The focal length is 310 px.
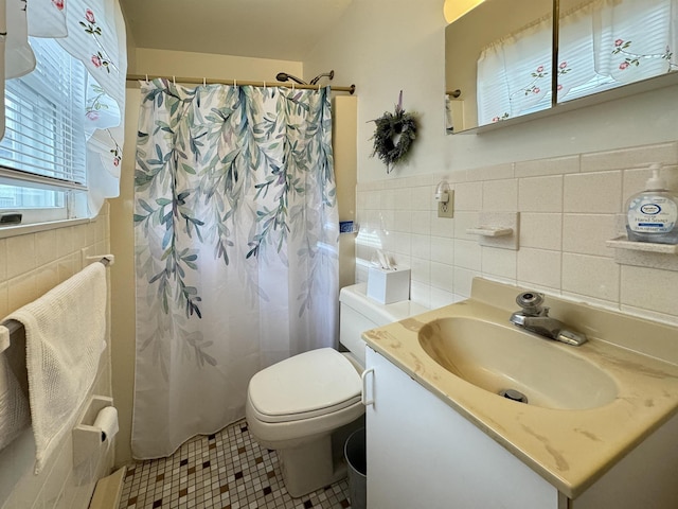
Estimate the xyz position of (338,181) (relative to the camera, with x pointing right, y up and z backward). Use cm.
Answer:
(0, 41, -176)

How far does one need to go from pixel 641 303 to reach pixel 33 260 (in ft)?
4.65

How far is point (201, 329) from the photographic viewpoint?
1.60 m

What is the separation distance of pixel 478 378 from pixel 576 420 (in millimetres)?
369

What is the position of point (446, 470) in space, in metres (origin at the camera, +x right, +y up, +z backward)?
(0.22, -0.44, -0.62)

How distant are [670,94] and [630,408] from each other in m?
0.65

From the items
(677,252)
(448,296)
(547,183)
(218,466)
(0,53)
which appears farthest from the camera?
(218,466)

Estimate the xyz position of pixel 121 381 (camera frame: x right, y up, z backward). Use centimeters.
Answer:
(-105, -61, -149)

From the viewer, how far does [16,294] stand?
65 centimetres

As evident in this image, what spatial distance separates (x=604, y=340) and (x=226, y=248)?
59.8 inches

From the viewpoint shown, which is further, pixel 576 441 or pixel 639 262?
pixel 639 262

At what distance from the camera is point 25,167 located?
737mm

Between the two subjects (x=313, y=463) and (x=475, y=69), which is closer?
(x=475, y=69)

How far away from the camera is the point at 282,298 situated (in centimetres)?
173

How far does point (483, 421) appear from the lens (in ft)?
1.74

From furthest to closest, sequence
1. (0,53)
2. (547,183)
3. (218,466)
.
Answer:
(218,466)
(547,183)
(0,53)

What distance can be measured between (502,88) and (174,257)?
151 cm

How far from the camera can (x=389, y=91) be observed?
1.47 m

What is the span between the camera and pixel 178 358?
1.56 metres

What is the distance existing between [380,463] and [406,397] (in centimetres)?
27

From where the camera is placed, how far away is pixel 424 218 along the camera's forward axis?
1295 mm

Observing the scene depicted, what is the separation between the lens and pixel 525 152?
92cm
